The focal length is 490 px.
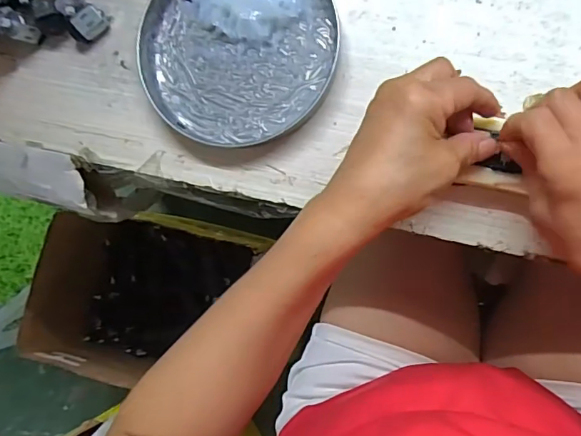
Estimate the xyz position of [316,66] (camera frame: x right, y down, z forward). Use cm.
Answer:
(2.1, -11.0, 35.8)

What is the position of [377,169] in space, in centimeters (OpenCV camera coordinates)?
(4.6, -2.5, 24.8)

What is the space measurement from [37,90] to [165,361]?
0.822ft

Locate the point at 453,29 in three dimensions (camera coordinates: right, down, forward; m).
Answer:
(0.115, -0.131, 0.330)

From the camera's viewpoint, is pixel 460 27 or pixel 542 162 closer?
pixel 542 162

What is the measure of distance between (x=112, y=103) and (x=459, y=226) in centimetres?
27.6

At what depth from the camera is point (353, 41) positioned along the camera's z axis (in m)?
0.348

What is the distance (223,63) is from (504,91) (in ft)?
0.668

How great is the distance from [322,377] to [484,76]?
29.5 cm

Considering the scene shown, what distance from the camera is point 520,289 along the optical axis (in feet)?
1.587

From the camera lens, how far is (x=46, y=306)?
2.492 ft

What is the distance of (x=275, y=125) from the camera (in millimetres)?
362

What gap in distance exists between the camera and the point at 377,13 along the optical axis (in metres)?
0.345

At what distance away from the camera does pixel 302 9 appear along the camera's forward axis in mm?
355

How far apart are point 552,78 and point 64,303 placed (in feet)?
2.400

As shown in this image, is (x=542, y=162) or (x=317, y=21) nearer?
(x=542, y=162)

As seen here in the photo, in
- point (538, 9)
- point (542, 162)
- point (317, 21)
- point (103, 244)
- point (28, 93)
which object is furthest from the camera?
point (103, 244)

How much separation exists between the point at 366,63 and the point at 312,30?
0.046 m

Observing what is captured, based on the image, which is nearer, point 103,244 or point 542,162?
point 542,162

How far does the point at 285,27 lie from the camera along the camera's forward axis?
364mm

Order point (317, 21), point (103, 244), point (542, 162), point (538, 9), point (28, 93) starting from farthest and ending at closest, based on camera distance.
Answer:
point (103, 244)
point (28, 93)
point (317, 21)
point (538, 9)
point (542, 162)

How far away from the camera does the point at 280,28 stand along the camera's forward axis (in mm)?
365

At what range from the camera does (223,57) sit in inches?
14.82
